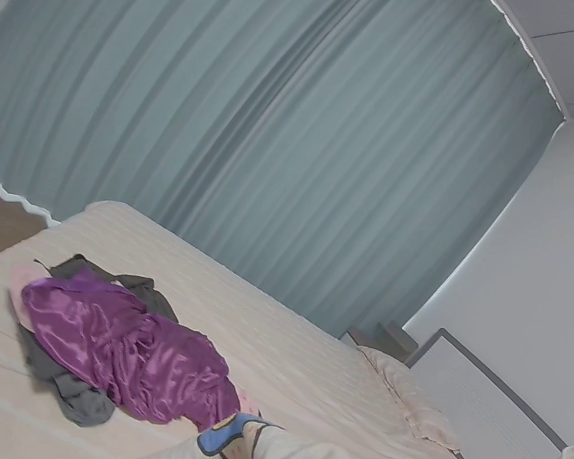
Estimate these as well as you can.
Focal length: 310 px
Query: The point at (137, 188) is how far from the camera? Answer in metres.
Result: approximately 1.61 m
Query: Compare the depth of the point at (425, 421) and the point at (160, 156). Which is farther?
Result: the point at (160, 156)
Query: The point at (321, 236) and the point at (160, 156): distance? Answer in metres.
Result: approximately 1.02 m
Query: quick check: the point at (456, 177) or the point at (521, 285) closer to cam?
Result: the point at (521, 285)
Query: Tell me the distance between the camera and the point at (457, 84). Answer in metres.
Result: approximately 1.80 m
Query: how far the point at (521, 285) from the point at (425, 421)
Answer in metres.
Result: approximately 1.08 m
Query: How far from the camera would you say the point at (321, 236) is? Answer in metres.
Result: approximately 1.86 m
